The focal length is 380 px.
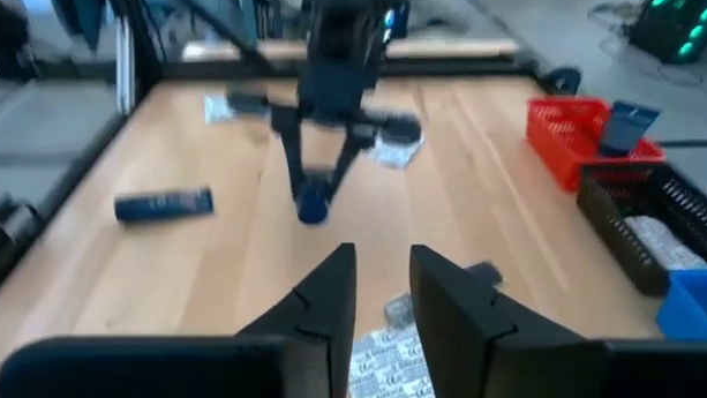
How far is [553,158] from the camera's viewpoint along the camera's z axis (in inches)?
19.16

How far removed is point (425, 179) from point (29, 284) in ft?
1.47

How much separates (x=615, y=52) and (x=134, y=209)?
11.818ft

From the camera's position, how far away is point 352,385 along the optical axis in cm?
29.9

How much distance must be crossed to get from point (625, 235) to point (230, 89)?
2.052 feet

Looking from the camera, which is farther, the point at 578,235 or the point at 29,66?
the point at 29,66

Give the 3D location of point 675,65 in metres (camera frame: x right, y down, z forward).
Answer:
(2.378, -0.988, 2.752)

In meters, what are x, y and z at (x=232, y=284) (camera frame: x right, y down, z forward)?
(-0.119, 0.084, 0.369)

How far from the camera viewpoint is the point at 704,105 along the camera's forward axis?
2.31 m

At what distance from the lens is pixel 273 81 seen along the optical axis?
0.70 m

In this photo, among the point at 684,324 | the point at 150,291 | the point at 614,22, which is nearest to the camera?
the point at 684,324

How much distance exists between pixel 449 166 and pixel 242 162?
0.28 metres

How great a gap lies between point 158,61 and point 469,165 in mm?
587

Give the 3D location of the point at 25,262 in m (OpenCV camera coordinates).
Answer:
(-0.342, 0.066, 0.386)

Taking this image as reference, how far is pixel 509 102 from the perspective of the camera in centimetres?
64.8

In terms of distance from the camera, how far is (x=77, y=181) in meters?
0.49

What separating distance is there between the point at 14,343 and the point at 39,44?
2.084ft

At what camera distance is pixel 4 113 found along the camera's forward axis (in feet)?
7.46

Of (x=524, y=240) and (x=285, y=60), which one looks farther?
(x=285, y=60)

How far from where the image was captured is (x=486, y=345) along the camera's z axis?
0.202 feet

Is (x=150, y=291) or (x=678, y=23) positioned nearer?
(x=150, y=291)

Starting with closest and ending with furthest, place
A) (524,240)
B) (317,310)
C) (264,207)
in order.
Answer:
(317,310)
(524,240)
(264,207)

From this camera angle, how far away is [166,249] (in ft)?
1.31
